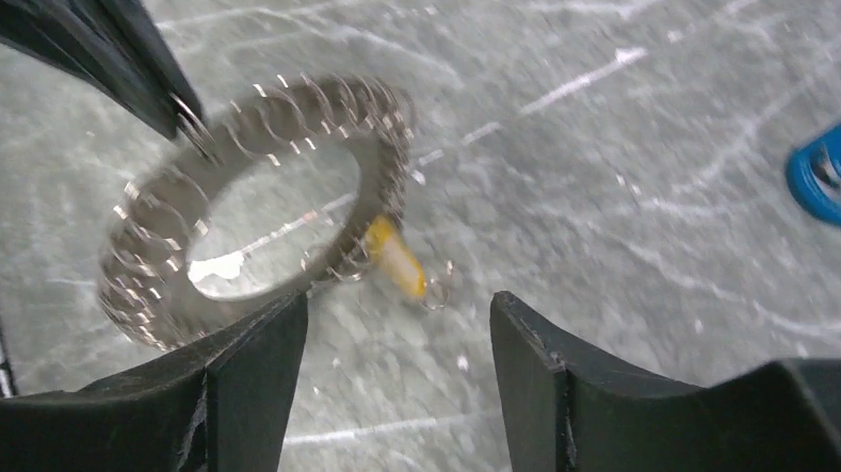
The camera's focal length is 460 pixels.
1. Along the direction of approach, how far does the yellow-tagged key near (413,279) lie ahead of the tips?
0.066 metres.
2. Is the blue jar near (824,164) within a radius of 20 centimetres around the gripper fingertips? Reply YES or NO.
NO.
